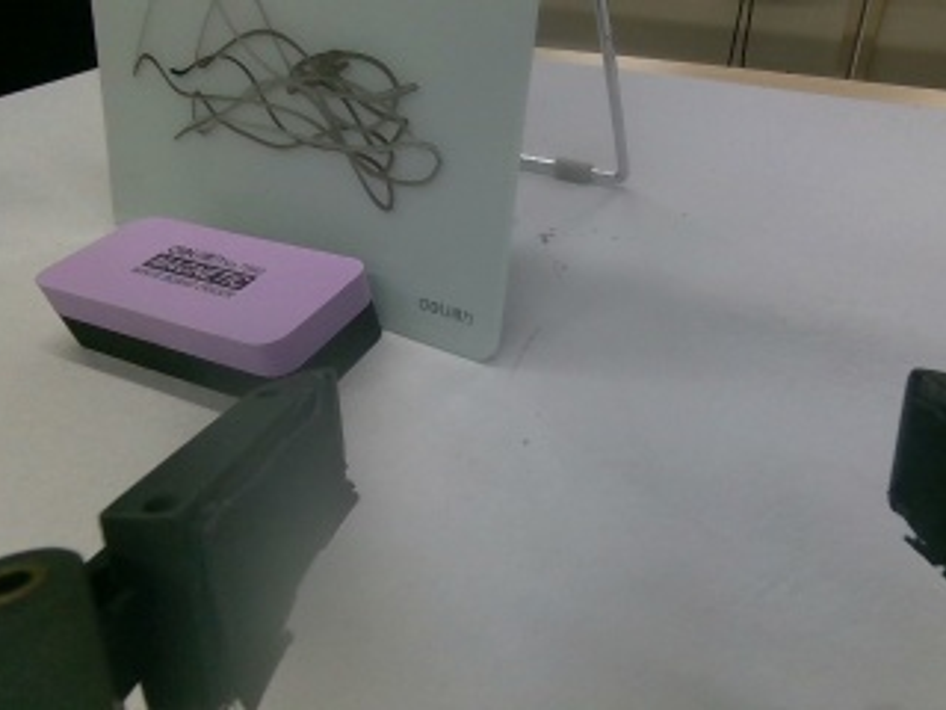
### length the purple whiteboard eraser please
About 11.3 cm

